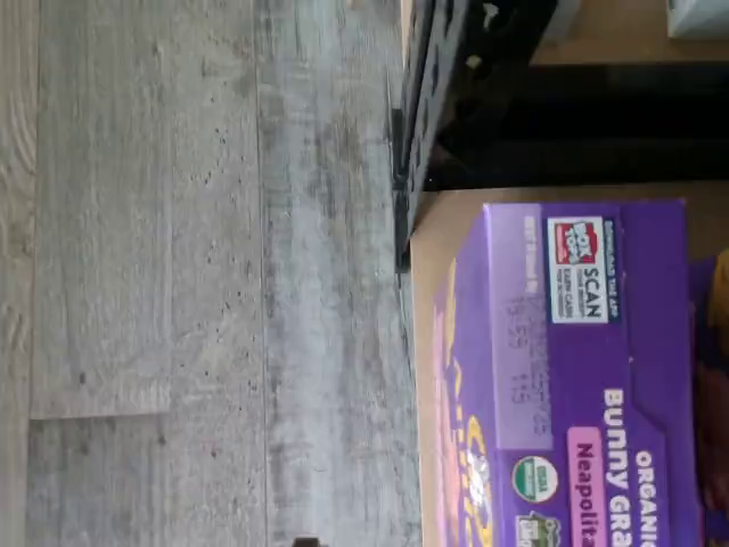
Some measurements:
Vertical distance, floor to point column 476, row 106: 16.6 cm
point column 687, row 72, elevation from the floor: 14.3 cm
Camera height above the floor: 43.1 cm
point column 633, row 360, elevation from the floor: 27.6 cm
